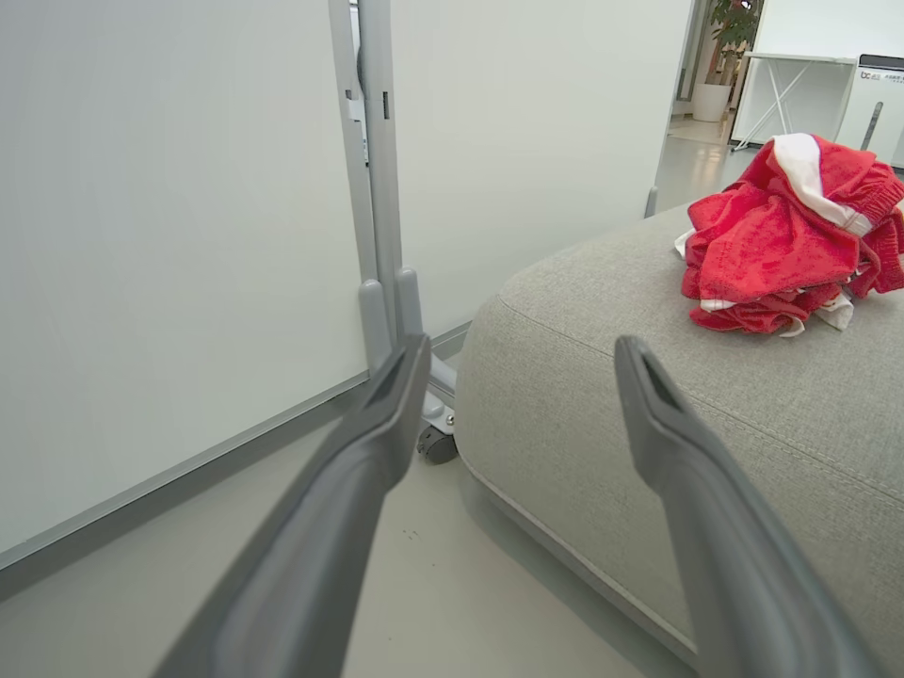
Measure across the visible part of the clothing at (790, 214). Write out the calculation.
True size ≈ 16.2 cm
Endpoints: (784, 135), (801, 329)
Size in pixels = sqrt((801 - 784)^2 + (329 - 135)^2) = 195 px
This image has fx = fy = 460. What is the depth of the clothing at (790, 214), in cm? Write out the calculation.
Depth = focal length * true size / size in pixels = 460 * 16.2 / 195 = 38.2 cm
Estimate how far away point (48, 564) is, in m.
0.52
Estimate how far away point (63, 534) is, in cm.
49.3
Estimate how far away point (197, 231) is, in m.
0.50
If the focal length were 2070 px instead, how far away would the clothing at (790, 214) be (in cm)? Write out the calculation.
Depth = focal length * true size / size in pixels = 2070 * 16.2 / 195 = 172.0 cm
